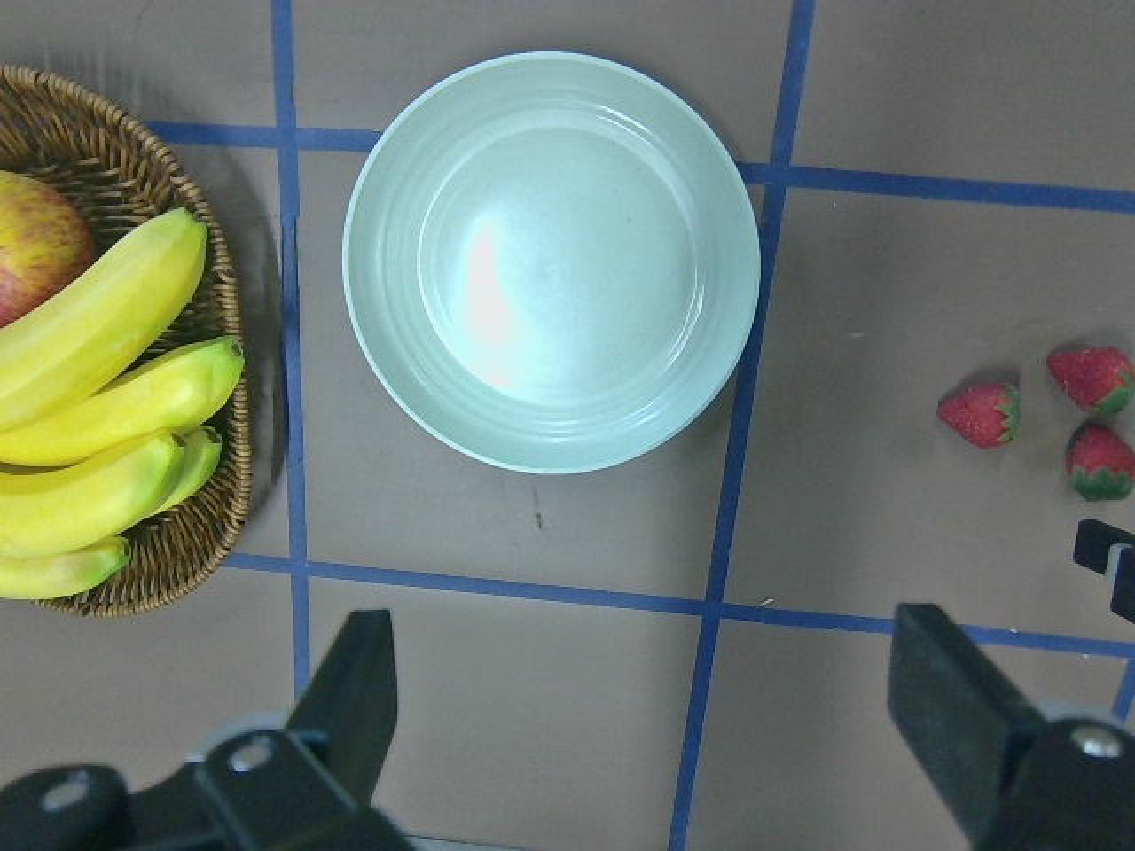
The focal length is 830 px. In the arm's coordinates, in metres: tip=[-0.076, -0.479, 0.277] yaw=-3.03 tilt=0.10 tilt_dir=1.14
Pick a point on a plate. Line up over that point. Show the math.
Plate: pixel (554, 249)
Going straight down, the gripper lands at: (643, 344)
Gap right in the image ≈ -0.044 m
Gap up in the image ≈ 0.047 m
Image right, in the arm's axes = (cos(yaw), sin(yaw)) = (cos(-3.03), sin(-3.03)) = (-0.994, -0.111)
Image up, in the arm's axes = (-sin(yaw), cos(yaw)) = (0.111, -0.994)
Move = gap right × image right + gap up × image up = -0.044 × (-0.994, -0.111) + 0.047 × (0.111, -0.994) = (0.049, -0.042) m
Goal = tip + move = (-0.076, -0.479) + (0.049, -0.042) = (-0.027, -0.521) m
Length of the move = √(0.049² + (-0.042)²) = 0.065 m
Lined up to begin with (within 0.02 m)? 0.065 ≥ 0.02, so no
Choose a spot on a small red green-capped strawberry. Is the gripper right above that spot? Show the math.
Small red green-capped strawberry: pixel (983, 412)
Going straight down, the gripper lands at: (643, 344)
Gap right in the image ≈ 0.164 m
Gap up in the image ≈ -0.031 m
Image right, in the arm's axes = (cos(yaw), sin(yaw)) = (cos(-3.03), sin(-3.03)) = (-0.994, -0.111)
Image up, in the arm's axes = (-sin(yaw), cos(yaw)) = (0.111, -0.994)
Move = gap right × image right + gap up × image up = 0.164 × (-0.994, -0.111) + (-0.031) × (0.111, -0.994) = (-0.166, 0.013) m
Goal = tip + move = (-0.076, -0.479) + (-0.166, 0.013) = (-0.242, -0.466) m
Length of the move = √((-0.166)² + 0.013²) = 0.167 m
Lined up (within 0.02 m)? 0.167 ≥ 0.02, so no
